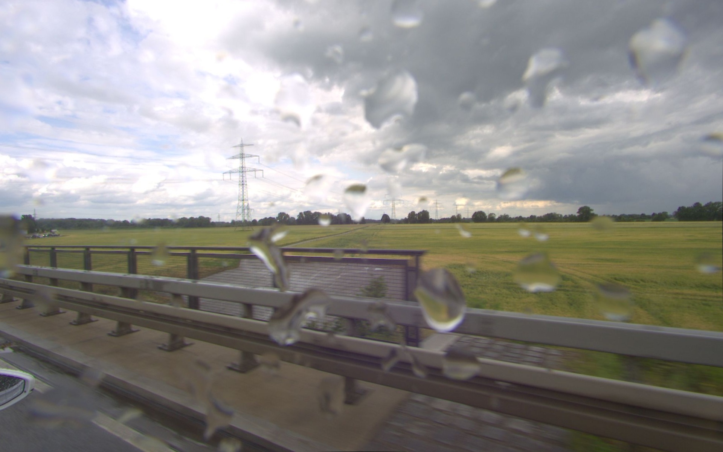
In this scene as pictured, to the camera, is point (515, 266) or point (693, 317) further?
point (515, 266)

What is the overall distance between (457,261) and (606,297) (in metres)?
23.8

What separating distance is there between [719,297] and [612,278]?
814 centimetres

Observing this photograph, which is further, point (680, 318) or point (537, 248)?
point (537, 248)

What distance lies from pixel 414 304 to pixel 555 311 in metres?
7.95

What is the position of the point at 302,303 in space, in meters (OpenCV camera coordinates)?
(-4.78, 5.44, 29.50)

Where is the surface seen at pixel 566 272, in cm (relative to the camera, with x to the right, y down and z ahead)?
(2046, 382, 3708)

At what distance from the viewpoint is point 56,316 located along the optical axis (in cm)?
646

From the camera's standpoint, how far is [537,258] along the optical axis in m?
49.1

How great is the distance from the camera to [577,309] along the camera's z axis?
21.0 metres

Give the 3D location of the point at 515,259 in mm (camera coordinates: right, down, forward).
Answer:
(20601, 3413, 49579)

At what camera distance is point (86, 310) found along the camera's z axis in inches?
207

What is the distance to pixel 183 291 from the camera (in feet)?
14.4

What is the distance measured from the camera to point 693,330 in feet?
55.4

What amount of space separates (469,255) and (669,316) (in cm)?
3614

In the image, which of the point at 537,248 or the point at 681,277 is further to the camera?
the point at 537,248

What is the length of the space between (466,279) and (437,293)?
723 cm

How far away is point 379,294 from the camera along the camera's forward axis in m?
7.51

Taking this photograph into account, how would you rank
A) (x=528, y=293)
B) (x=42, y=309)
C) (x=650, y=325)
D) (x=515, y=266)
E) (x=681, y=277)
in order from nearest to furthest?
(x=42, y=309)
(x=650, y=325)
(x=528, y=293)
(x=681, y=277)
(x=515, y=266)

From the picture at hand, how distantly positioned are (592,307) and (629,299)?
14.2ft

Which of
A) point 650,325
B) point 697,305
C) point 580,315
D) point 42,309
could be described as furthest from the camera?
point 697,305

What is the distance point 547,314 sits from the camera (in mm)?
20085

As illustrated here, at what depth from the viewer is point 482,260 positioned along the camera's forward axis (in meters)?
47.7
